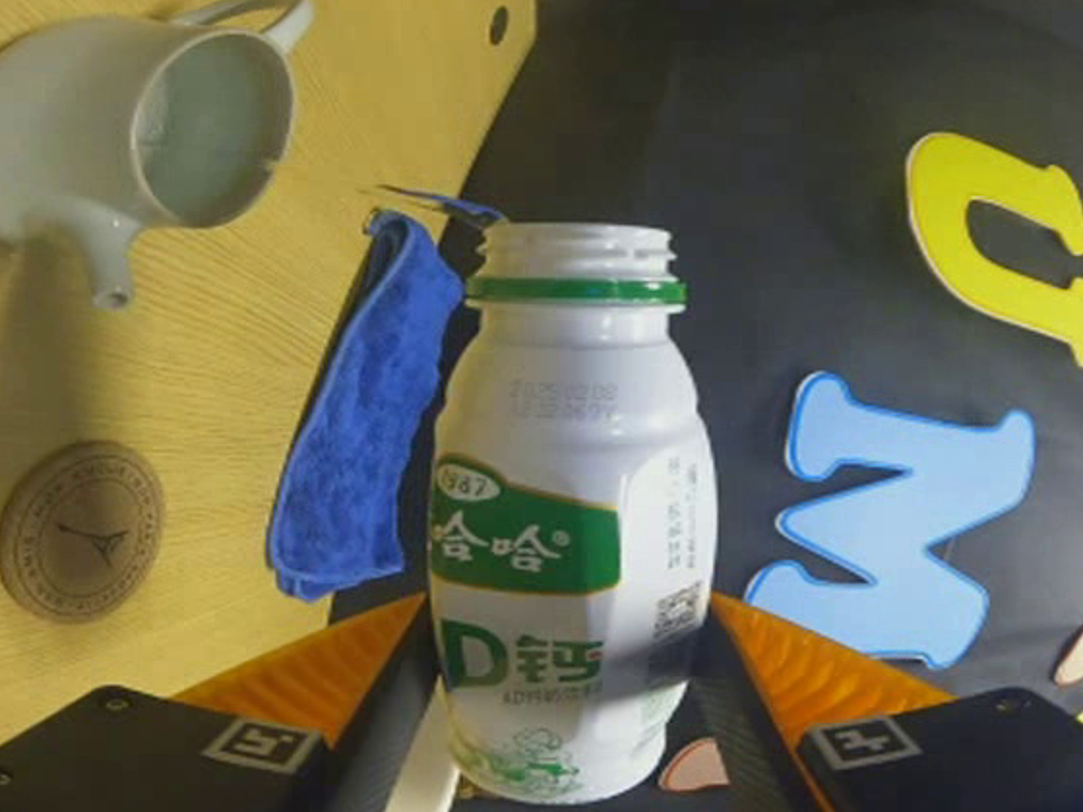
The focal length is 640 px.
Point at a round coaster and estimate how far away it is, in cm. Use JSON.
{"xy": [78, 533], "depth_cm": 16.7}
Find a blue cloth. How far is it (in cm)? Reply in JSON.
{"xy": [336, 508], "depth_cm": 32.7}
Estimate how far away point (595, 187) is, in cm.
57.0
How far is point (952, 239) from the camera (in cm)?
52.8
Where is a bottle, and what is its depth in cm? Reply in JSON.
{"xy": [568, 489], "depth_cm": 10.2}
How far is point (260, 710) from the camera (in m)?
0.090
